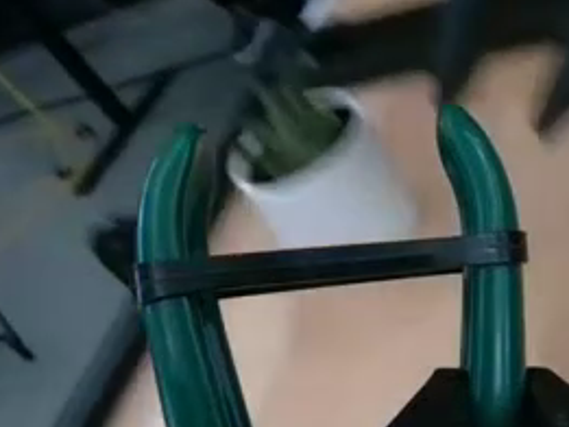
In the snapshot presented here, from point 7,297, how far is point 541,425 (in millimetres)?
2667

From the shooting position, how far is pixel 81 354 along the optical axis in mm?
2094

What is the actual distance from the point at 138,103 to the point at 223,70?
0.435m

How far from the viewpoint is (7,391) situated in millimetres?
2153

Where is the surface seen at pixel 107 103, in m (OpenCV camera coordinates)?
(-0.682, -0.432, 3.068)

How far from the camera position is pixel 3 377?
2209mm

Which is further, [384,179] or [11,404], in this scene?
[11,404]

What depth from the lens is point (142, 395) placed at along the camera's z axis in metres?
0.408

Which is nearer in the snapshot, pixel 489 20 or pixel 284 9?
pixel 489 20

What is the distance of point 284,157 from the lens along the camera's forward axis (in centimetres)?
36.2

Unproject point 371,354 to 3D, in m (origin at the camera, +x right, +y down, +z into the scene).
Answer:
(0.043, 0.068, 0.337)

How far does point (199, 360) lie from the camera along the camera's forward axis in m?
0.095

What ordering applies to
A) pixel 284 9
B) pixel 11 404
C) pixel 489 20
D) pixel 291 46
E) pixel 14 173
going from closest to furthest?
pixel 489 20 < pixel 291 46 < pixel 11 404 < pixel 284 9 < pixel 14 173

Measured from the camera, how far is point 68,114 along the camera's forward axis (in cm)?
353.7

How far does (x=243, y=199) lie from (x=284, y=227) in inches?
5.44

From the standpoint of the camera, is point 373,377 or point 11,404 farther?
point 11,404

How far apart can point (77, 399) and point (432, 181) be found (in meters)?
0.235

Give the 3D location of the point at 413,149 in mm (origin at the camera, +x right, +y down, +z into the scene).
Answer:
(81, -40, 439)

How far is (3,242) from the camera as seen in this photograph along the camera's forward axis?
114.05 inches

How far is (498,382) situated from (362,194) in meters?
0.265

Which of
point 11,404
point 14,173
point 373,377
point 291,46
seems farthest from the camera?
point 14,173

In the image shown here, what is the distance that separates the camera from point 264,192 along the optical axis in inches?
13.82

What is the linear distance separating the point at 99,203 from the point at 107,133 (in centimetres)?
47.3
